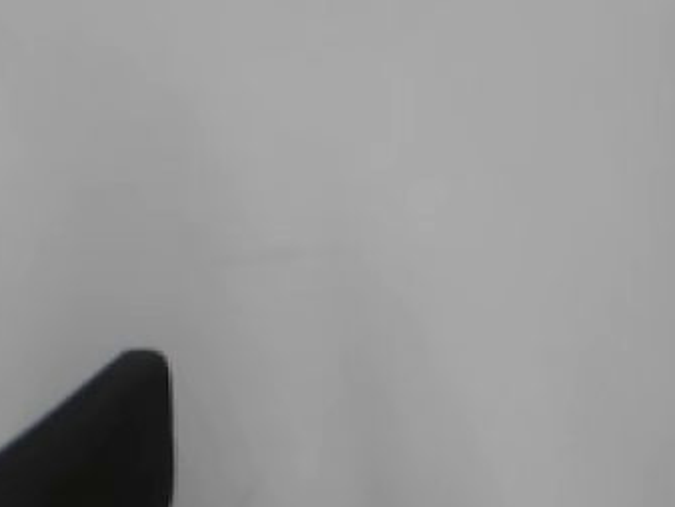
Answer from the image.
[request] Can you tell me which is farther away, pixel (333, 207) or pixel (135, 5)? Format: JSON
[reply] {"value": "pixel (135, 5)"}
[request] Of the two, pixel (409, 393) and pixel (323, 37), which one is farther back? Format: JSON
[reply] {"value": "pixel (323, 37)"}
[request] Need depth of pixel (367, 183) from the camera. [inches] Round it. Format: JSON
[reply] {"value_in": 15}
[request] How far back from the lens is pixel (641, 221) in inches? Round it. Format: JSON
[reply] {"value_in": 15}
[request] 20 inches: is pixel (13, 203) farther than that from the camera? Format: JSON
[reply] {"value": false}
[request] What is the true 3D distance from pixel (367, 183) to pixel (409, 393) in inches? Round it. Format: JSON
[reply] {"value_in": 4}
